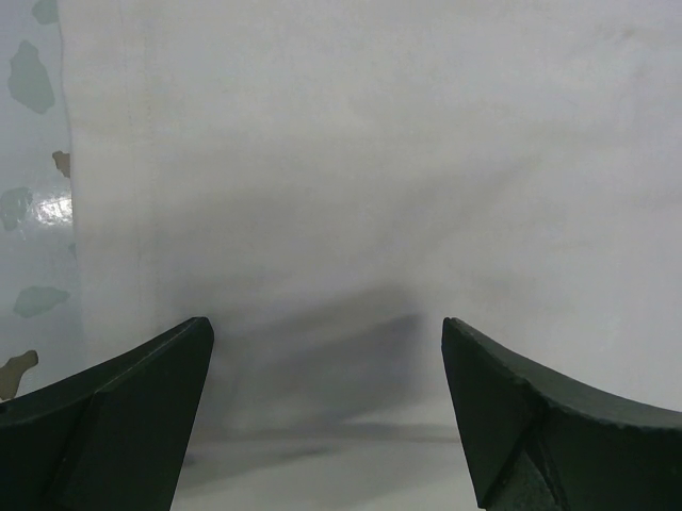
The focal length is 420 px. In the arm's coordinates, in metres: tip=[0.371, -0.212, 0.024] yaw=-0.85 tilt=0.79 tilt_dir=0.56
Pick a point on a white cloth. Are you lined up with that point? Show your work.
White cloth: at (323, 176)
Spot straight below the gripper: (321, 320)
Offset right in the picture ≈ 0.001 m
Offset up in the picture ≈ 0.054 m
Picture right, in the arm's axes = (cos(yaw), sin(yaw)) = (cos(-0.85), sin(-0.85)) = (0.660, -0.751)
Picture up, in the arm's axes = (-sin(yaw), cos(yaw)) = (0.751, 0.660)
Move = offset right × picture right + offset up × picture up = 0.001 × (0.660, -0.751) + 0.054 × (0.751, 0.660) = (0.041, 0.035) m
New position = tip + move = (0.371, -0.212) + (0.041, 0.035) = (0.412, -0.177) m
Distance to move = √(0.041² + 0.035²) = 0.054 m
Lined up (within 0.02 m)? 0.054 ≥ 0.02, so no
